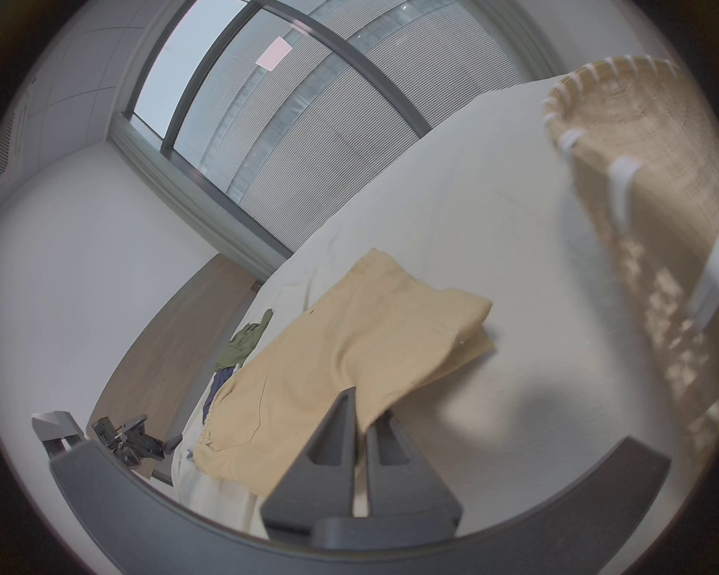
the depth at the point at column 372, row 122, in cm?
Its depth is about 102.9 cm.
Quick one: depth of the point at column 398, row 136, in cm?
106.7 cm from the camera.
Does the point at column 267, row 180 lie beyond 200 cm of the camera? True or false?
False
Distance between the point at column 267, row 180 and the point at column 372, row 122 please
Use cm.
It comes to 88.6 cm.
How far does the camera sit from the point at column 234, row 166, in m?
I'd estimate 1.231 m.
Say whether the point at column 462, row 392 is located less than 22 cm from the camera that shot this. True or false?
True
